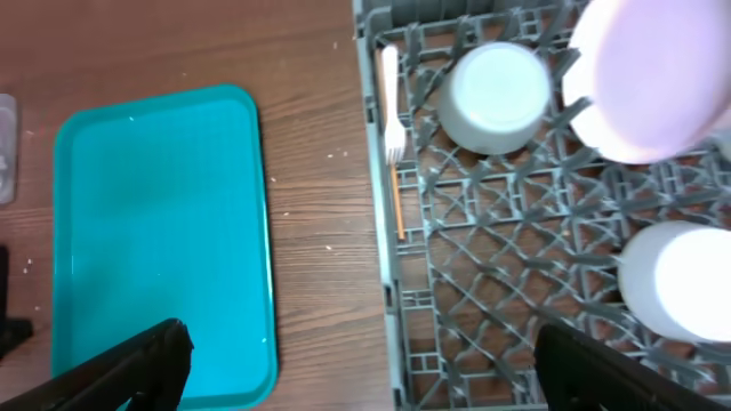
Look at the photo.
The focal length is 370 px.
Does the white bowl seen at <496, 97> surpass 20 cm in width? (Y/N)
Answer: N
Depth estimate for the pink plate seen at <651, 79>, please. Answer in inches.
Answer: 13.3 in
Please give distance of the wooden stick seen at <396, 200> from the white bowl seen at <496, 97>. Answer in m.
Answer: 0.154 m
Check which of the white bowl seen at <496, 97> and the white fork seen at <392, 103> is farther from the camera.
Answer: the white fork
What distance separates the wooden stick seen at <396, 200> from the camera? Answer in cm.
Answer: 43.7 cm
